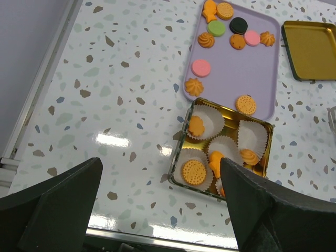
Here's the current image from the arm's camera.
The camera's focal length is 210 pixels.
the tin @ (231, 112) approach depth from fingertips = 21.5 centimetres.
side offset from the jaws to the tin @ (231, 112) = 13.0 centimetres right.
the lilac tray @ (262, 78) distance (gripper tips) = 44.1 centimetres.
